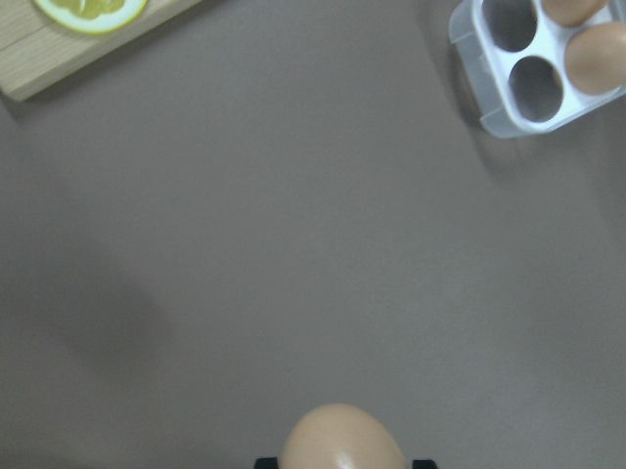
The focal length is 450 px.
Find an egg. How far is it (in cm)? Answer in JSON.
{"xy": [337, 435], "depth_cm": 14.2}
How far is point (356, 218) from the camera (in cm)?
29.8
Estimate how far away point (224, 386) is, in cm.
28.4
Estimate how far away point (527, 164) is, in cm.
32.5
